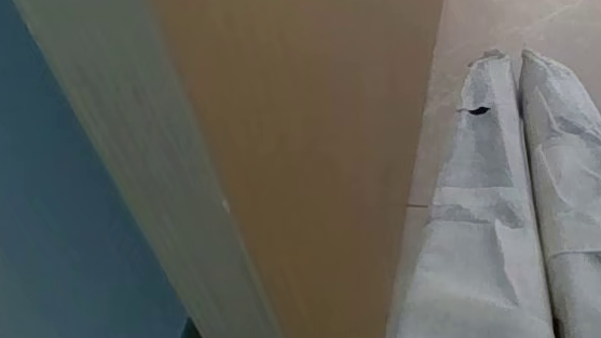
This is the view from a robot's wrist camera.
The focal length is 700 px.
[request] What's the distance from my viewpoint to pixel (x=237, y=5)?
[reply] about 0.374 meters
[request] Estimate how far from the lens pixel (x=355, y=298) is.
[reply] about 0.687 meters
[request] How far does pixel (x=368, y=7) lie from the point of view of this shot?
[reply] about 0.677 meters
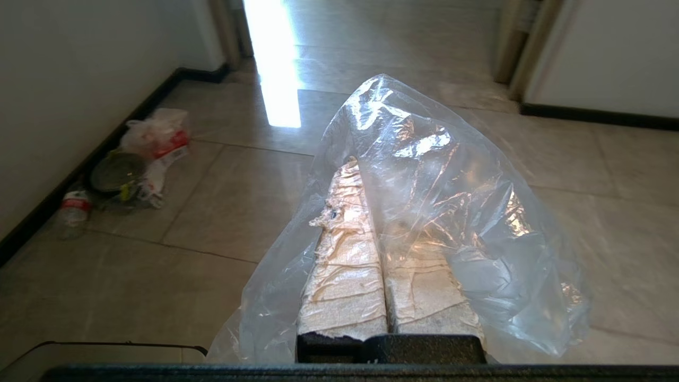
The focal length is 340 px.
[request] What's the distance from my viewpoint to pixel (x=230, y=268)?
[reply] about 0.847 meters
[request] Estimate how far from the lens pixel (x=646, y=352) is.
[reply] about 0.695 meters
[request] How far does pixel (x=312, y=45) lie from the point of view of this shot?
[reply] about 1.645 meters
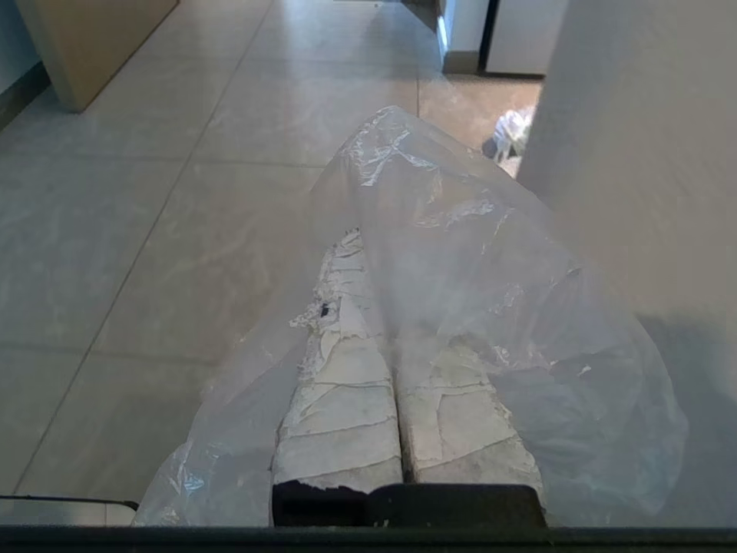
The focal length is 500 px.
[request] What's the distance from my viewpoint to pixel (x=430, y=61)?
[reply] about 1.720 meters
[request] Estimate how far from the lens pixel (x=213, y=250) is.
[reply] about 1.061 meters
[request] How far does pixel (x=231, y=220) lie from the point of view of this shot?
[reply] about 1.131 meters
